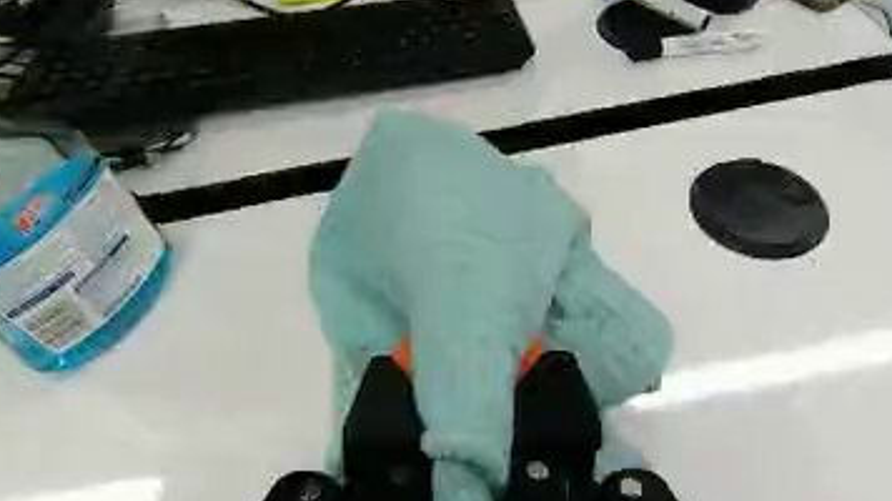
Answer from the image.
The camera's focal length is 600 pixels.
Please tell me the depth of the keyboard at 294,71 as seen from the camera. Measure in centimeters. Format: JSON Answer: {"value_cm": 50.0}
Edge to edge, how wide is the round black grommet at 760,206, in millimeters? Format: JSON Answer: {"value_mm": 92}
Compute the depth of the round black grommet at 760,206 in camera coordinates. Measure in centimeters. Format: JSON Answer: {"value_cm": 41.3}
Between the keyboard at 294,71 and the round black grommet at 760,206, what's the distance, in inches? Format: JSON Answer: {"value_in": 14.8}
